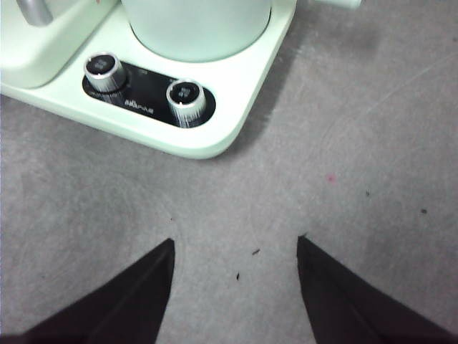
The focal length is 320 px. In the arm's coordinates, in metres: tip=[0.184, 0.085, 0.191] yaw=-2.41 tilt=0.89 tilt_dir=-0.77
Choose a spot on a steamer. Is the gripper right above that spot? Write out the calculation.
Steamer: at (197, 26)
Going straight down, the gripper lands at: (251, 308)
Error right in the image ≈ -0.040 m
Error up in the image ≈ 0.220 m
Image right, in the arm's axes = (cos(yaw), sin(yaw)) = (cos(-2.41), sin(-2.41)) = (-0.744, -0.668)
Image up, in the arm's axes = (-sin(yaw), cos(yaw)) = (0.668, -0.744)
Move = error right × image right + error up × image up = -0.040 × (-0.744, -0.668) + 0.220 × (0.668, -0.744) = (0.177, -0.137) m
Goal = tip + move = (0.184, 0.085) + (0.177, -0.137) = (0.361, -0.052) m
Length of the move = √(0.177² + (-0.137)²) = 0.224 m
Lined up (within 0.02 m)? 0.224 ≥ 0.02, so no
